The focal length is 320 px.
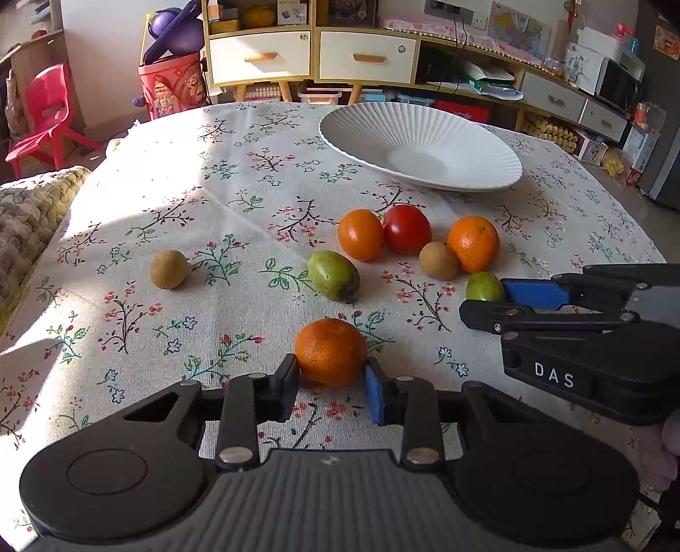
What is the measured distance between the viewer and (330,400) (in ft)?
0.520

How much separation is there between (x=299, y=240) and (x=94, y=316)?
16.3 cm

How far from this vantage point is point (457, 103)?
1165mm

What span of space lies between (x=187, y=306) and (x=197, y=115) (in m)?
0.330

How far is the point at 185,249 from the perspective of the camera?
0.222 metres

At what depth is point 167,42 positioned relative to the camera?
79.1cm

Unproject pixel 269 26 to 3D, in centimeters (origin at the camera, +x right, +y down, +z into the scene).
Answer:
(-23.3, -99.9, 87.0)

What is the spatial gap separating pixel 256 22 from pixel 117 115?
831 mm

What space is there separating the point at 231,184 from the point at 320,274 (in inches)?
6.01

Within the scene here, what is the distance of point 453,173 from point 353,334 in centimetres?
24.3

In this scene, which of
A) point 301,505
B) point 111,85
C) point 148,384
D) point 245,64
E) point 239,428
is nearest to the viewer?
point 301,505

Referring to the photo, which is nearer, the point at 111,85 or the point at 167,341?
the point at 167,341

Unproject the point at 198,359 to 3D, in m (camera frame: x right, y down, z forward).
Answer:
(-0.076, 0.040, 0.168)

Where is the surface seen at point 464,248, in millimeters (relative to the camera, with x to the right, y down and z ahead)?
(94, -30, 209)

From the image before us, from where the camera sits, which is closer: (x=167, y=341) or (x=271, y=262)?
(x=167, y=341)

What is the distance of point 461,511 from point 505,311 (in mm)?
132

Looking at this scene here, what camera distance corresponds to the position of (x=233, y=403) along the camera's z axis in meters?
0.084

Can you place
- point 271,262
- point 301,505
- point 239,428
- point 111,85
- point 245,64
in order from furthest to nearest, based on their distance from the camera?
point 111,85 > point 245,64 > point 271,262 > point 239,428 > point 301,505

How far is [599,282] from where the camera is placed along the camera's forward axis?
0.130m

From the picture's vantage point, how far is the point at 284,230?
237 millimetres

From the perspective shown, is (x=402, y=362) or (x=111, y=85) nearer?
(x=402, y=362)

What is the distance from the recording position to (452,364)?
17.6cm

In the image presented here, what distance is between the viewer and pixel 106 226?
23.3 centimetres
